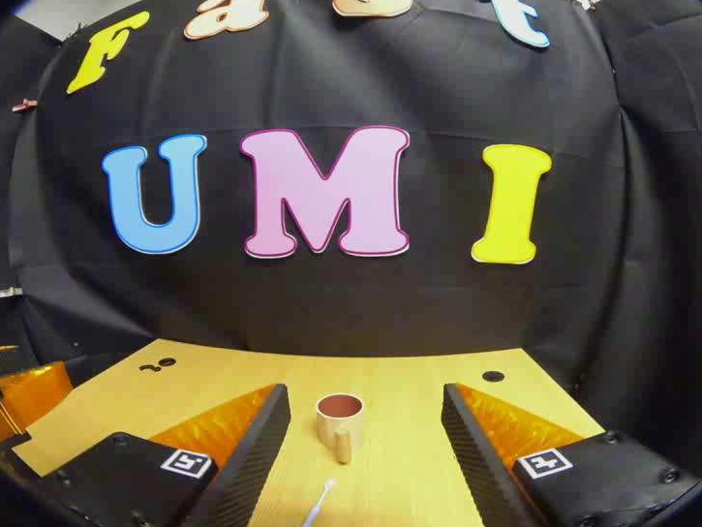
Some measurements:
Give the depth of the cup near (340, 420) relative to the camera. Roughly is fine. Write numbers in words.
Forty centimetres
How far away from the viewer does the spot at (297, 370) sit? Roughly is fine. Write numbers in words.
Seventy centimetres
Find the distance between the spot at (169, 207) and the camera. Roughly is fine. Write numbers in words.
Sixty-four centimetres
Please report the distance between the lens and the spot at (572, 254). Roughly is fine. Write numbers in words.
Sixty-three centimetres
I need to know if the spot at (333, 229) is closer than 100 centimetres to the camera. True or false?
True
